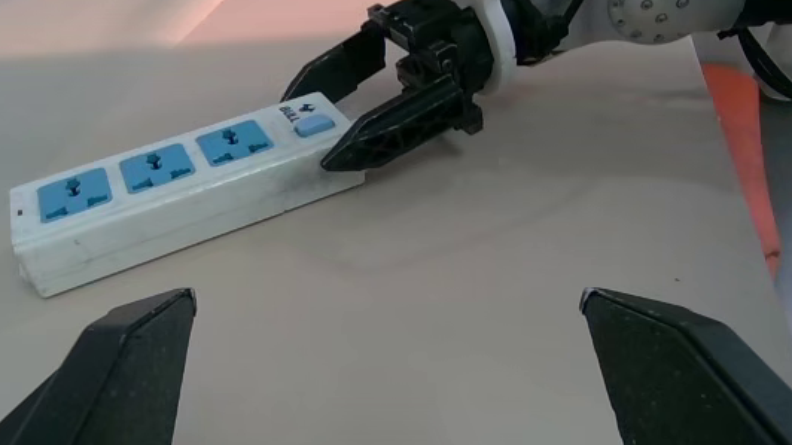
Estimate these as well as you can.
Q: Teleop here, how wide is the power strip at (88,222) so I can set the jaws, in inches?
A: about 2.3 in
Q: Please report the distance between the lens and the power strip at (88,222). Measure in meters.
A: about 0.273 m
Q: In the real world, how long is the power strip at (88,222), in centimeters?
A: about 16.2 cm
